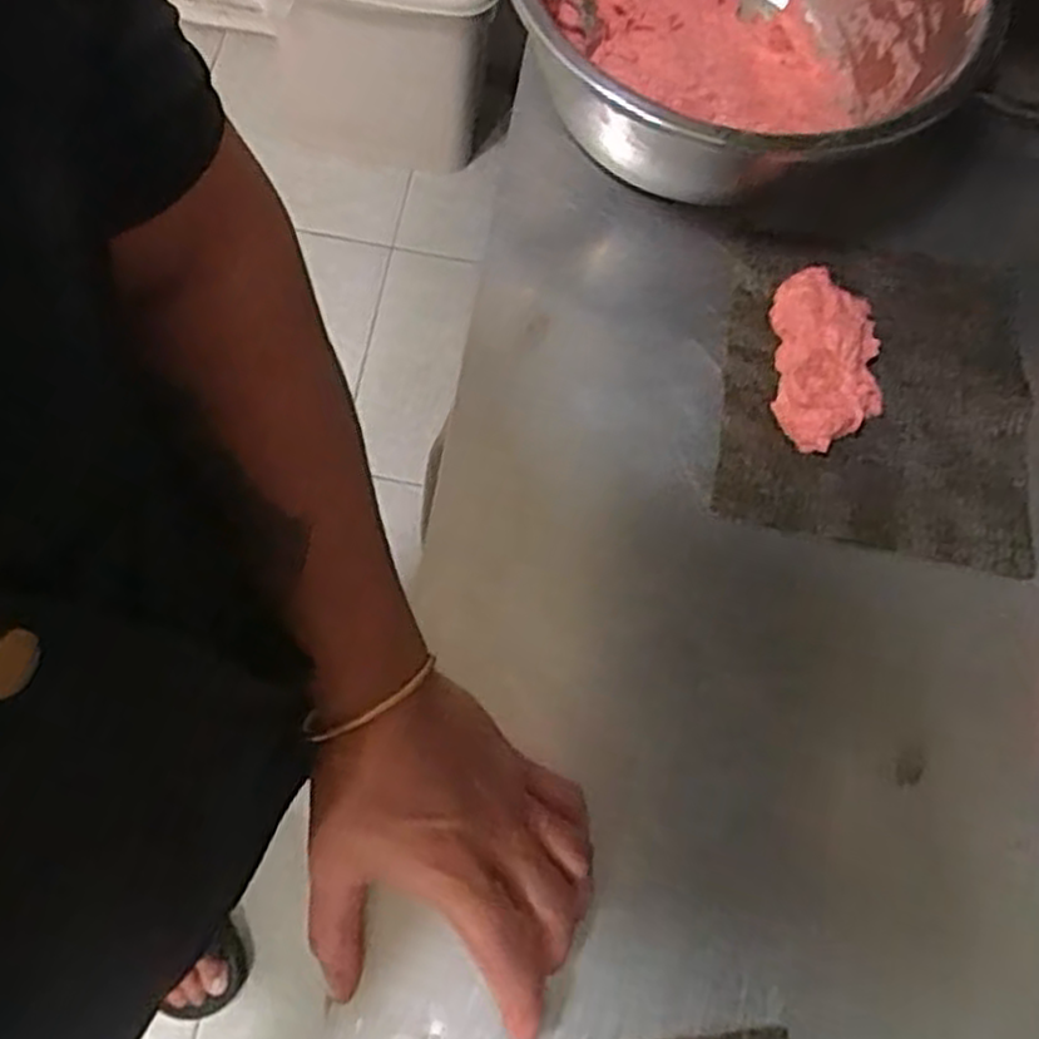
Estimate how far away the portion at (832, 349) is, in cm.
55.0
